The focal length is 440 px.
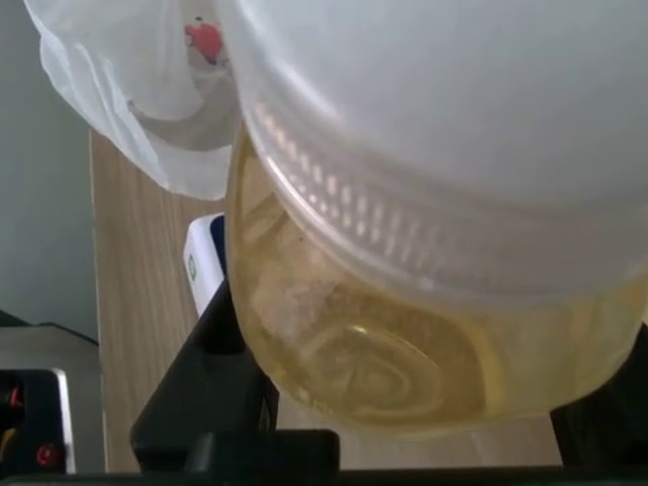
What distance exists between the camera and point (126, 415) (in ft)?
0.96

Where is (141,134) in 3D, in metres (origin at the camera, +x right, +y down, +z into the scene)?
(-0.133, -0.079, 0.333)

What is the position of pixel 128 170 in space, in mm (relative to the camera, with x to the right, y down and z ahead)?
(-168, -63, 397)

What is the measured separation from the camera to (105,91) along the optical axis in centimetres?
33.8

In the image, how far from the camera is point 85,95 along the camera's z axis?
1.127ft

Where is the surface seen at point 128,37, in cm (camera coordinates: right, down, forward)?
(-16.8, -17.9, 39.5)

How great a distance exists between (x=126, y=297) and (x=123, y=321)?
0.063ft

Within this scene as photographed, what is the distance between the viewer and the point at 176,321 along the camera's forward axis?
0.34 m

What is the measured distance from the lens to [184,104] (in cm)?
43.7

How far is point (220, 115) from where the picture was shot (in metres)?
0.45

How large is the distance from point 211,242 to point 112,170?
140 millimetres

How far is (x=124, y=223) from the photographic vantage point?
36.8cm

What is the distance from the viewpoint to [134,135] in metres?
0.34

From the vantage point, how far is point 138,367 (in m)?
0.31
